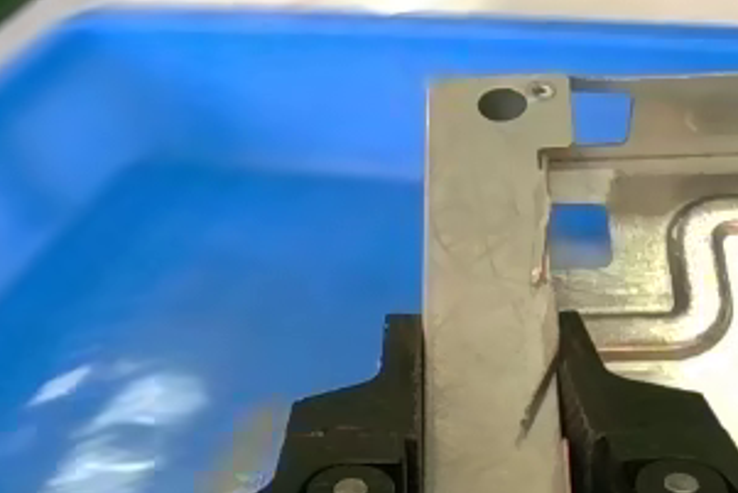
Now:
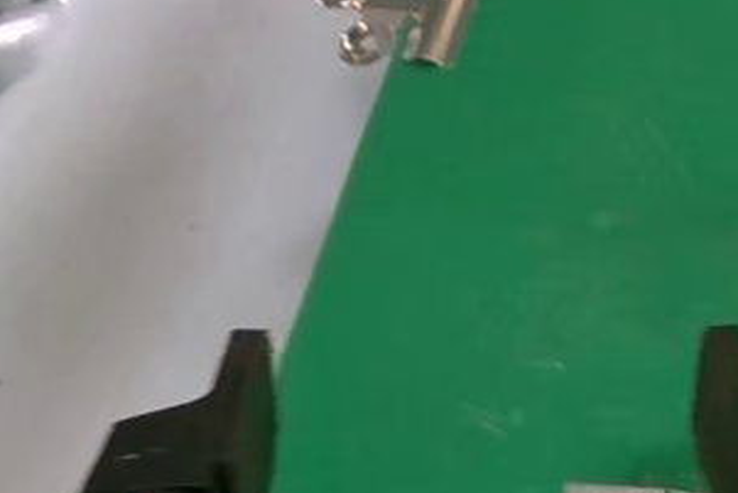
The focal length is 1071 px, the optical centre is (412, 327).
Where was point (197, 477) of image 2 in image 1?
on the gripper
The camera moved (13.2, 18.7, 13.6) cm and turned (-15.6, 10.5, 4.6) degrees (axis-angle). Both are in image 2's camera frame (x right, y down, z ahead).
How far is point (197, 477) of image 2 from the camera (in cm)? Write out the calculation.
Same point in image 1: it moves with the camera, so can't triangulate
Estimated depth ≈ 12.5 cm
